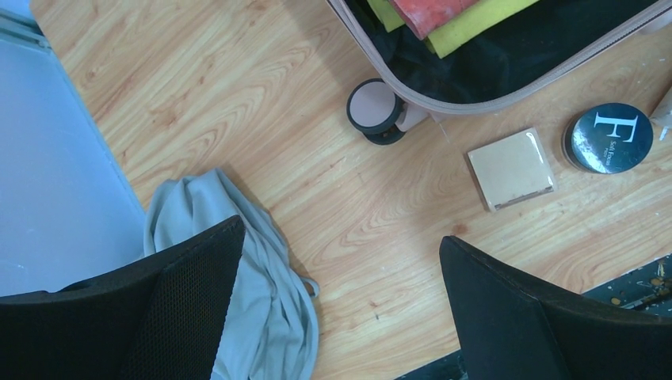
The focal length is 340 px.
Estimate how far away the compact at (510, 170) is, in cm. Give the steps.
Real span ≈ 6.5 cm
Opposite edges: (499, 140), (522, 200)
Apparent span = √((522 - 499)² + (200 - 140)²) = 64 px
Depth = focal length · real span / apparent span = 340 · 6.5 / 64 = 34.5 cm
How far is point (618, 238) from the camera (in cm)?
32.9
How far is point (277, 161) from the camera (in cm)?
41.6
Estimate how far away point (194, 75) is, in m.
0.44
